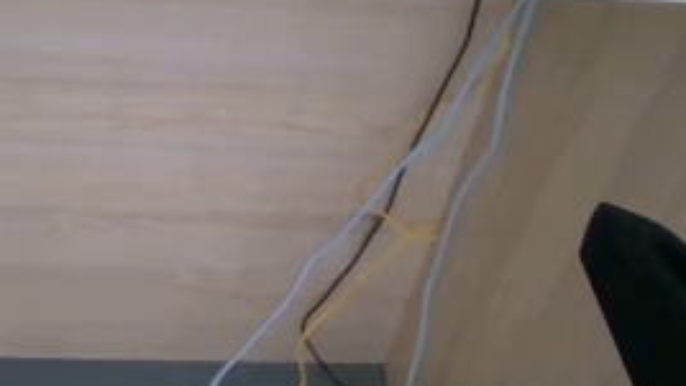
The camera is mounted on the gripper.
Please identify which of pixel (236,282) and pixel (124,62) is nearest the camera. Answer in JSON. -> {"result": "pixel (124,62)"}
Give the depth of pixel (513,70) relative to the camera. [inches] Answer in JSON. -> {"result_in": 36.8}
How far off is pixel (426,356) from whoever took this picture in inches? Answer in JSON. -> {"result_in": 45.2}
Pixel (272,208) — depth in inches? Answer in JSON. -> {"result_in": 42.6}
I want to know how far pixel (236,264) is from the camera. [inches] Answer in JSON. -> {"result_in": 44.9}
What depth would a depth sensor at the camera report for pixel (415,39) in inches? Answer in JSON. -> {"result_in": 37.1}
